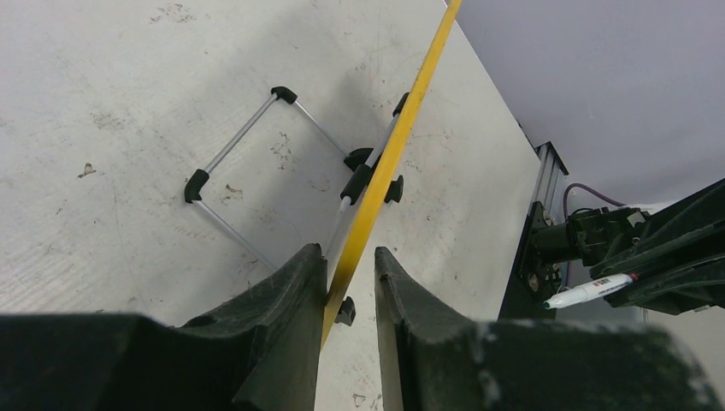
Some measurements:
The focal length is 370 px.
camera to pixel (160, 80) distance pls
11.2 inches.
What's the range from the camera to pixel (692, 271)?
8.8 inches.
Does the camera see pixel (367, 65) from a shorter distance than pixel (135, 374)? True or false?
False.
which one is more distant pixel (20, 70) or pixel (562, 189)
Pixel (562, 189).
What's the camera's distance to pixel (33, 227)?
8.3 inches.
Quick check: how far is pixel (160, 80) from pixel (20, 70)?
3.2 inches.
